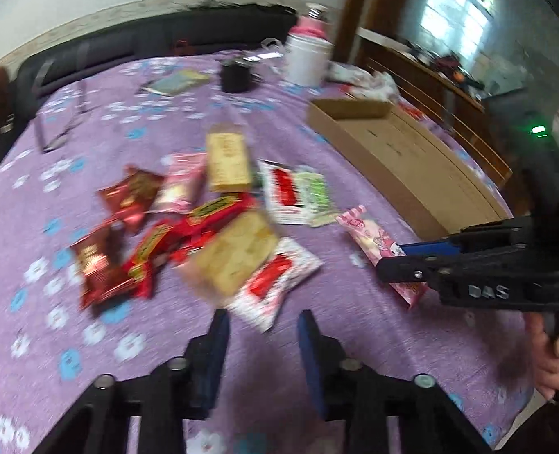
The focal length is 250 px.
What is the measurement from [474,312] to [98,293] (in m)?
0.346

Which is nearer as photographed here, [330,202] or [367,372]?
[367,372]

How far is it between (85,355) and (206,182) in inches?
7.43

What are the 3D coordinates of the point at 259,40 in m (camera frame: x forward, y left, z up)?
(1.200, 0.095, 1.126)

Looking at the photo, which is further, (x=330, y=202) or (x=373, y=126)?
(x=373, y=126)

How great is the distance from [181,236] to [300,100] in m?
0.334

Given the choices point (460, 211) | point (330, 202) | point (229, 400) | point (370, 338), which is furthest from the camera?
point (460, 211)

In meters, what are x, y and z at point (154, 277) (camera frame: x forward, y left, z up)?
(0.168, 0.093, -0.037)

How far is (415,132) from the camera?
0.377 meters

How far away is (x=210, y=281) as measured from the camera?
0.157 meters

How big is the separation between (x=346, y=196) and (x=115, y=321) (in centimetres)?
24.5

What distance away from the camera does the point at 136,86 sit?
386 mm

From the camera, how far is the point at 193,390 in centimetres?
6.4

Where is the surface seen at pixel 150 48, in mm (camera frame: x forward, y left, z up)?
(954, 648, 973)

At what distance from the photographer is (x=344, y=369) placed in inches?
2.72

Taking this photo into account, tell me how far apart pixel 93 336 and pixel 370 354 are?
0.671 ft

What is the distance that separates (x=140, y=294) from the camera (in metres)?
0.156

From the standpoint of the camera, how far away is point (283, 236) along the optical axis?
208 mm

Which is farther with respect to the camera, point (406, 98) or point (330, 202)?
point (406, 98)

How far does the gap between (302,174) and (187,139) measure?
150mm

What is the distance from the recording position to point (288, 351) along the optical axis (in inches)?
6.11

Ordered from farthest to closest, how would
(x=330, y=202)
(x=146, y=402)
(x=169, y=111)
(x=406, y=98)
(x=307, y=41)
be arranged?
(x=406, y=98) > (x=307, y=41) > (x=169, y=111) > (x=330, y=202) > (x=146, y=402)

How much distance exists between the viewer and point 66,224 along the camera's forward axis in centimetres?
18.0
